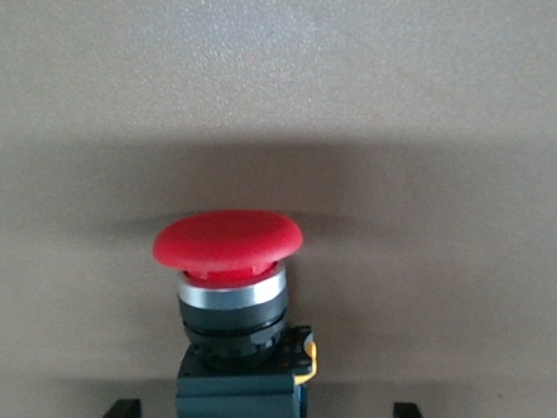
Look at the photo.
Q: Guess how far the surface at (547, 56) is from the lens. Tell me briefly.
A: It's about 5.3 inches away.
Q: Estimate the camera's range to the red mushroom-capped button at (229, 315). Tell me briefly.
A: It's roughly 4.8 inches from the lens.
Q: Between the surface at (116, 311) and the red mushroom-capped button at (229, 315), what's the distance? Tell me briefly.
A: Roughly 2.0 inches in a straight line.
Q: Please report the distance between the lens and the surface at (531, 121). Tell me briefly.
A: That's 5.4 inches.
